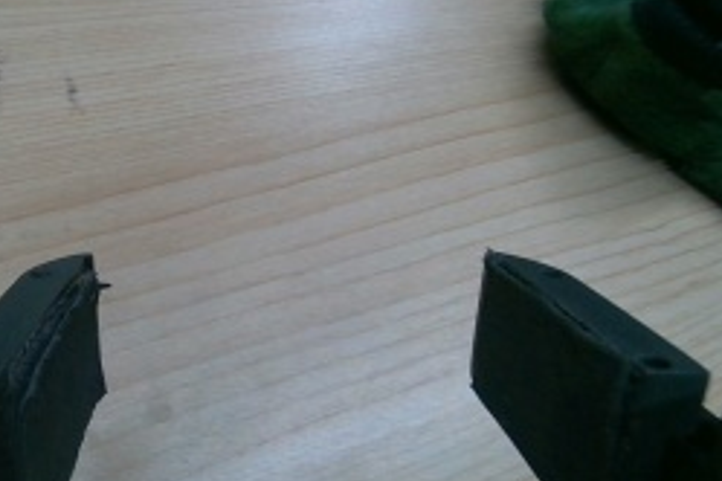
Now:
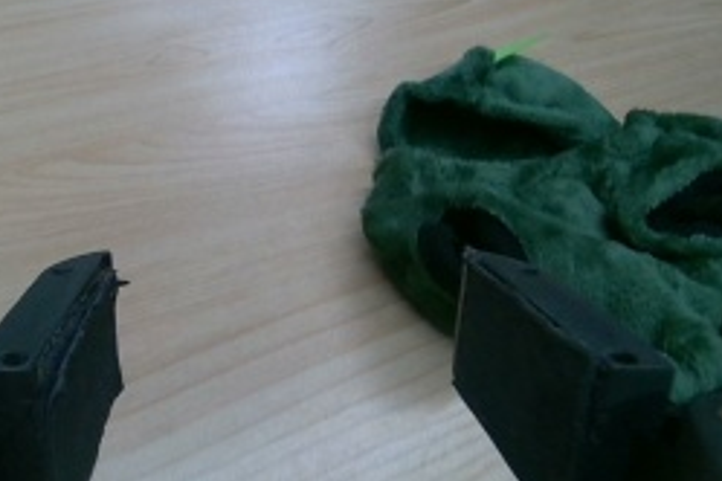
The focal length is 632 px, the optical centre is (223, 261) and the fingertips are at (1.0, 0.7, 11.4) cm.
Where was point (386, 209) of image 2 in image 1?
out of view
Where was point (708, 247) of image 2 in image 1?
out of view
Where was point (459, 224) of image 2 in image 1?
[681, 1]
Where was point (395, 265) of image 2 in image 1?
[589, 56]
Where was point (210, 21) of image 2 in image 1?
out of view
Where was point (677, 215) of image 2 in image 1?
out of view
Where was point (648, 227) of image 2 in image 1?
out of view
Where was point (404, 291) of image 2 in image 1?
[589, 96]
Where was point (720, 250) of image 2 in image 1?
out of view
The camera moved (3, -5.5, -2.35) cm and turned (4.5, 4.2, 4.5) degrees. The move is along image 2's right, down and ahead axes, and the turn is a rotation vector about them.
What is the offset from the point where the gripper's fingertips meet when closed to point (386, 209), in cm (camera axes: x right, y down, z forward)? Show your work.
Same point in image 1: out of view, so can't triangulate
Depth ≈ 23.4 cm
Right of the camera = (x − centre x) × depth ÷ focal length = (386 − 223) × 23.4 ÷ 632 = 6.0 cm
Down from the camera = (y − centre y) × depth ÷ focal length = (209 − 261) × 23.4 ÷ 632 = -1.9 cm
Offset = (right, down, depth) − fingertips = (6.0, -1.9, 23.4) − (1.0, 0.7, 11.4) = (5.0, -2.6, 12.0) cm
Between the fingers? no
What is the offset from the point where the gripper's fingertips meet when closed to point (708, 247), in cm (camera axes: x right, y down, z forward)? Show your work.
Same point in image 1: out of view, so can't triangulate
Depth ≈ 23.0 cm
Right of the camera ≈ 17.9 cm
Down from the camera ≈ -0.5 cm
Offset = (right, down, depth) − fingertips = (17.9, -0.5, 23.0) − (1.0, 0.7, 11.4) = (16.9, -1.2, 11.6) cm
Between the fingers? no
